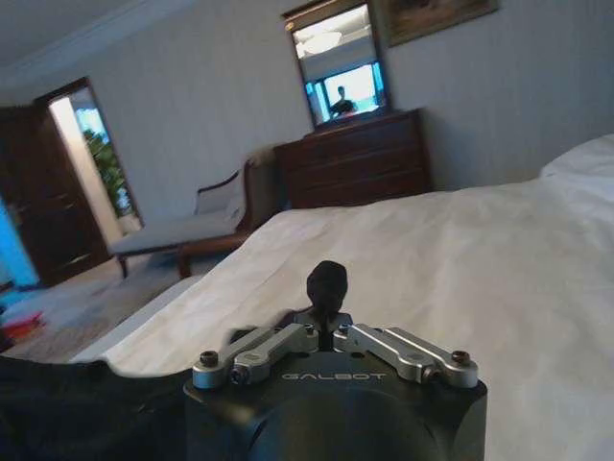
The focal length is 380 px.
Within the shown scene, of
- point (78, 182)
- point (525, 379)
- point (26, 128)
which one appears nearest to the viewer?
point (525, 379)

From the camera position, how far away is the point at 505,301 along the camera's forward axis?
0.55 meters

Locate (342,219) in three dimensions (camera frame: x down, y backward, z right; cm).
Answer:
(-4.7, -122.9, 13.0)

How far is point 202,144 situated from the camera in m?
3.80

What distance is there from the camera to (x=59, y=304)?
3473 millimetres

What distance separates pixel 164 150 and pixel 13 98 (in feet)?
7.04

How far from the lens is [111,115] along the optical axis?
4.05 m

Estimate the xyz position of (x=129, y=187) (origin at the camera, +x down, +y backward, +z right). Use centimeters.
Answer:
(-53.0, -428.8, -199.0)

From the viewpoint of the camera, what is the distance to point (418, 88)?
9.777 ft

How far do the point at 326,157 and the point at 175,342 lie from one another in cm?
238.2

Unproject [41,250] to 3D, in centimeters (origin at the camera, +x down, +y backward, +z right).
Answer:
(18.2, -414.7, -292.1)

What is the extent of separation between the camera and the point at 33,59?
13.418 ft

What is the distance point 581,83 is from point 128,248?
3.96 metres

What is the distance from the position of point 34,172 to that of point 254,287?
14.610 feet

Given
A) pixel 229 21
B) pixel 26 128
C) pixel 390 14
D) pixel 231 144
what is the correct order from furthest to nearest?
pixel 26 128 → pixel 231 144 → pixel 229 21 → pixel 390 14

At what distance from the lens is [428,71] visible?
9.563 feet

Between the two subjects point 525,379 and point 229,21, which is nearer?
point 525,379

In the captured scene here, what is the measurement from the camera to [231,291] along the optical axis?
2.883 feet

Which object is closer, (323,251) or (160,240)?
(323,251)

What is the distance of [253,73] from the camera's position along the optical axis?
11.069 feet

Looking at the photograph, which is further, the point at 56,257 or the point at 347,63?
the point at 56,257

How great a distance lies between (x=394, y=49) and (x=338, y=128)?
778 mm

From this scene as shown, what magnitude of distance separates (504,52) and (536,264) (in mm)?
2731
